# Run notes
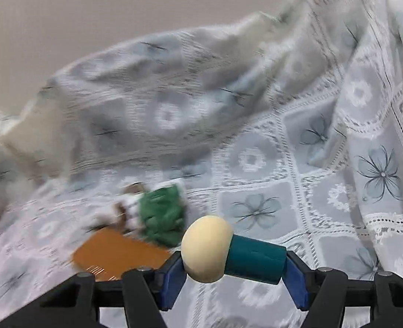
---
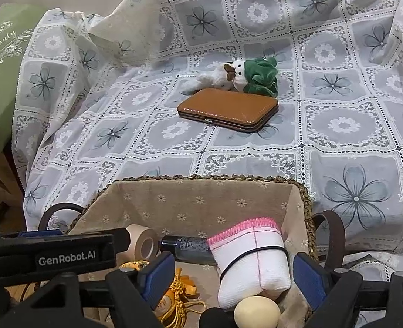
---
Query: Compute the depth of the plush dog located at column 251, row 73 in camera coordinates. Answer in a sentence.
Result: Its depth is about 0.414m.
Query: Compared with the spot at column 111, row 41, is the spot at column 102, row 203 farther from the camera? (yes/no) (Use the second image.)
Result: no
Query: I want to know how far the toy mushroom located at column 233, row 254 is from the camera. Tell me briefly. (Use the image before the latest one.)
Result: Roughly 0.122m from the viewpoint.
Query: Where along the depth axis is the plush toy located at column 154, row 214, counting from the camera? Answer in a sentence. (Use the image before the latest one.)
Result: I'd estimate 0.331m.
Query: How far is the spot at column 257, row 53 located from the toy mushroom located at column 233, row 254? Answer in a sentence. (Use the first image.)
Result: I get 0.391m.
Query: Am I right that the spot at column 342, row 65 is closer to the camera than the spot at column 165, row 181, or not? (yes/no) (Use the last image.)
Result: no
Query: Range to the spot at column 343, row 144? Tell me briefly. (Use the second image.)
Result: 0.299m or so.
